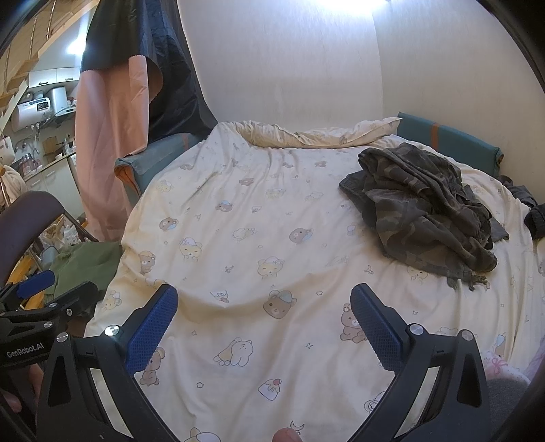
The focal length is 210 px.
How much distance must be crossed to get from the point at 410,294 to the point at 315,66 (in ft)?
5.794

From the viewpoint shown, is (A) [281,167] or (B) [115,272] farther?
(A) [281,167]

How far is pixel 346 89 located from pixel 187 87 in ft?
4.228

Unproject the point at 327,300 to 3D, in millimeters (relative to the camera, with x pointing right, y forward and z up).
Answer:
(98, 302, -115)

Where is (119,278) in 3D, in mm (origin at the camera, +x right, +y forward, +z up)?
(-308, 358, -113)

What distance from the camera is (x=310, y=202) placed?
562 mm

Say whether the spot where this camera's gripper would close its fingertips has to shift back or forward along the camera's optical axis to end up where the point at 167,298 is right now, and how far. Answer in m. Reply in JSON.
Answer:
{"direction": "back", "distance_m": 0.034}

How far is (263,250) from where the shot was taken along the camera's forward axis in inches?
16.95

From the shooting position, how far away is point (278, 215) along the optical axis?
0.534 m

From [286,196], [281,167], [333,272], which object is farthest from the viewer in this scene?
[281,167]

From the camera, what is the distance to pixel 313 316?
282mm

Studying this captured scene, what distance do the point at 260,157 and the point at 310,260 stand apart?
0.709 meters

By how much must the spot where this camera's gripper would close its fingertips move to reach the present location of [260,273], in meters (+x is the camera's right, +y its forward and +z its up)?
(-0.009, 0.249, -0.050)

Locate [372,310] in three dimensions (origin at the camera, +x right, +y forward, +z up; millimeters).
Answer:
(50, 82, -39)

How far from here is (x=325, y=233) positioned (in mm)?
447

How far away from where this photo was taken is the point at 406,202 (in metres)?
0.343

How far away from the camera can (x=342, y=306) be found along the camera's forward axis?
0.951 feet

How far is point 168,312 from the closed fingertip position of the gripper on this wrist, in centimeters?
6.2

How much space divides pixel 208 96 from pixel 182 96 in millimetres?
691

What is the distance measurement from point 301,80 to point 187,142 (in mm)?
1129

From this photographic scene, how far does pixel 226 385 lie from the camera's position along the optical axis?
0.205 m

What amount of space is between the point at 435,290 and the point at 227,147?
1004 mm

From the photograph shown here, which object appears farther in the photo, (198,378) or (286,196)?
(286,196)

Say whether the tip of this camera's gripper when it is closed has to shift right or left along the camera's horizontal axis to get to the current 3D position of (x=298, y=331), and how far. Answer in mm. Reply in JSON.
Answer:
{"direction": "right", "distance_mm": 47}

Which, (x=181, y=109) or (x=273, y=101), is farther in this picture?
(x=273, y=101)

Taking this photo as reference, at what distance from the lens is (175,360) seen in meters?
0.230

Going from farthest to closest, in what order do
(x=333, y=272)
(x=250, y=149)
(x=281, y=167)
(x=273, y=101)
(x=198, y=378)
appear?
(x=273, y=101) > (x=250, y=149) > (x=281, y=167) > (x=333, y=272) > (x=198, y=378)
